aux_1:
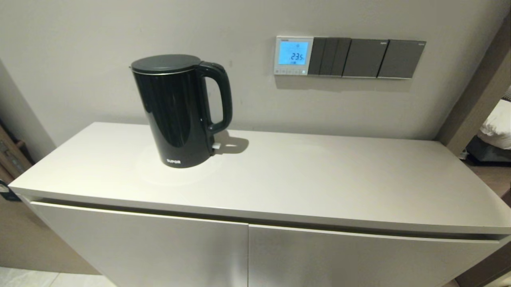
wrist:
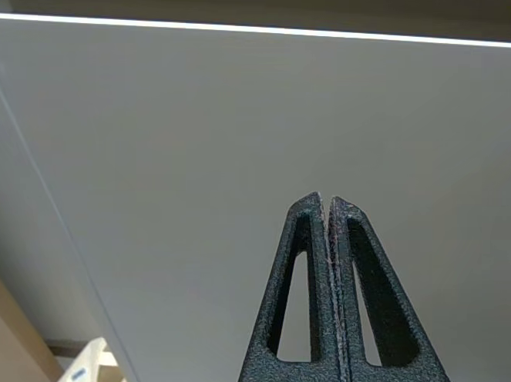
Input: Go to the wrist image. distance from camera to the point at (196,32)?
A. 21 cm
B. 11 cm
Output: A
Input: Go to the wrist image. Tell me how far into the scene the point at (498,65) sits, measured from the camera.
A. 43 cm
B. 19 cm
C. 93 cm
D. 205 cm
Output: B
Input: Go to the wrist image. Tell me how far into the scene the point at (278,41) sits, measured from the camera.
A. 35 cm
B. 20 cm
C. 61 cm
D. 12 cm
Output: B
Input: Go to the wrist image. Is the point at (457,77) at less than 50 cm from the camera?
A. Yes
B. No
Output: A
